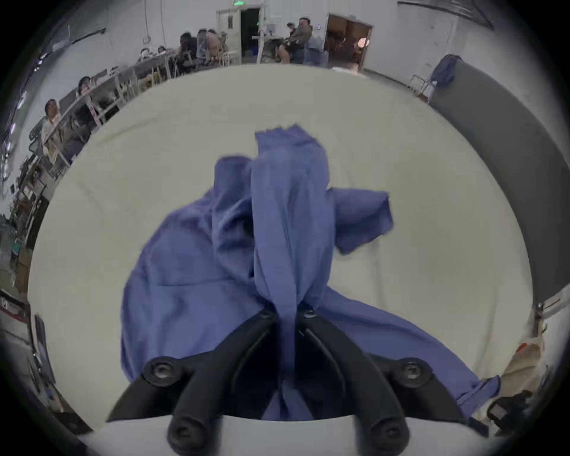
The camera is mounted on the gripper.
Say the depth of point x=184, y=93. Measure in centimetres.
~38.5 cm
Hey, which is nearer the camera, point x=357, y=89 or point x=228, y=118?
point x=228, y=118
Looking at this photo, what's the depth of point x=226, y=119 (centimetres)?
~28.2 cm
